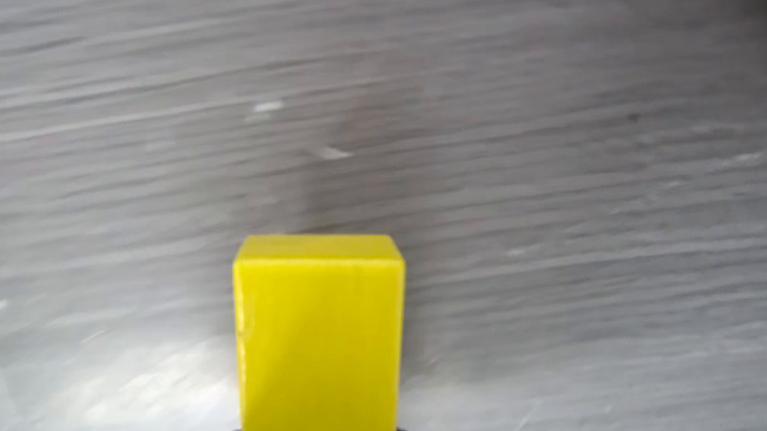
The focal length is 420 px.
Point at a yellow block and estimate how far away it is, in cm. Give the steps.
Position in the image: (318, 289)
Endpoints: (242, 408), (396, 408)
Size in pixels = 396 - 242 = 154 px
Physical size ≈ 2.8 cm
Depth = focal length * physical size / size in pixels = 420 * 2.8 / 154 = 7.6 cm
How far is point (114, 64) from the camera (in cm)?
9.5
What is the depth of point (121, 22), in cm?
9.3
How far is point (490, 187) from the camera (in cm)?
10.0
